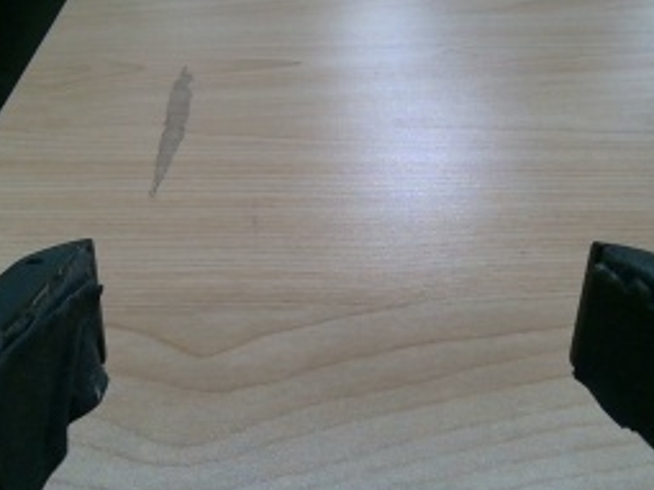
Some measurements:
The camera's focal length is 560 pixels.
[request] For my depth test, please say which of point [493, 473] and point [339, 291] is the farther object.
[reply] Point [339, 291]
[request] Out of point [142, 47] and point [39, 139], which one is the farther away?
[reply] Point [142, 47]
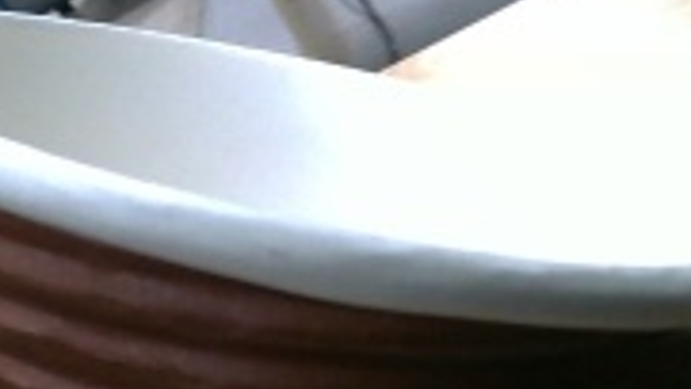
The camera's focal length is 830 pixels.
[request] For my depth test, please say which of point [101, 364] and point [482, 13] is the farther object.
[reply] Point [482, 13]
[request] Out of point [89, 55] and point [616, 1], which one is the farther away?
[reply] Point [616, 1]
